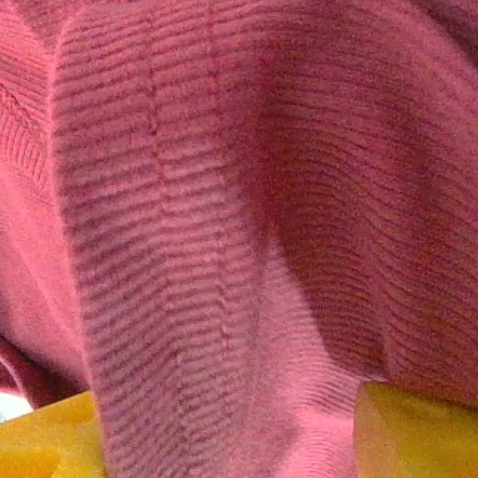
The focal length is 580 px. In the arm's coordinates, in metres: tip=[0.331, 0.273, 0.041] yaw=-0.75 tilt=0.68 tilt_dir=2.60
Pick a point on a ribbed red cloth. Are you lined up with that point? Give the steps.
Ribbed red cloth: at (283, 147)
Where the gripper would land if lowered vertically: (248, 413)
Gap right in the image ≈ 0.002 m
Gap up in the image ≈ 0.047 m
Image right, in the arm's axes = (cos(yaw), sin(yaw)) = (cos(-0.75), sin(-0.75)) = (0.732, -0.682)
Image up, in the arm's axes = (-sin(yaw), cos(yaw)) = (0.682, 0.732)
Move = gap right · image right + gap up · image up = 0.002 · (0.732, -0.682) + 0.047 · (0.682, 0.732) = (0.034, 0.033) m
Goal = tip + move = (0.331, 0.273) + (0.034, 0.033) = (0.365, 0.306) m
Length of the move = √(0.034² + 0.033²) = 0.047 m
Lined up (within 0.02 m)? 0.047 ≥ 0.02, so no
